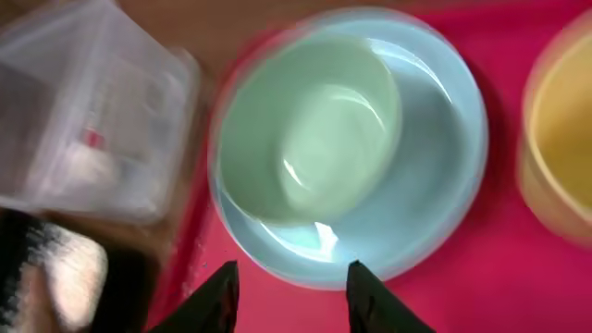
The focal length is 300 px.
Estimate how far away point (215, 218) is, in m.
0.252
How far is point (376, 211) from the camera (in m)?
0.179
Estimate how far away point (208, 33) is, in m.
0.341
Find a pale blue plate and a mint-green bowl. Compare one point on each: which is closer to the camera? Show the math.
Pale blue plate: pixel (444, 185), depth: about 16.0 cm
Mint-green bowl: pixel (305, 129), depth: about 22.5 cm
Comparison: 16.0 < 22.5
Closer: pale blue plate
